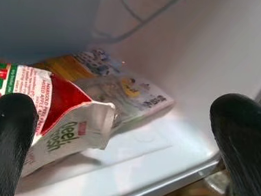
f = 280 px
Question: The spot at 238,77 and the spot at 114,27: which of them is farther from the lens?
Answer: the spot at 114,27

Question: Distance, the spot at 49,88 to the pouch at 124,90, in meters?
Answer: 0.133m

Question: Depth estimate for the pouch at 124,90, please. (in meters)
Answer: 0.319m

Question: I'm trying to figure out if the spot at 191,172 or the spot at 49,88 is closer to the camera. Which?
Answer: the spot at 49,88

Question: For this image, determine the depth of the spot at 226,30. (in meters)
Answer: 0.284m

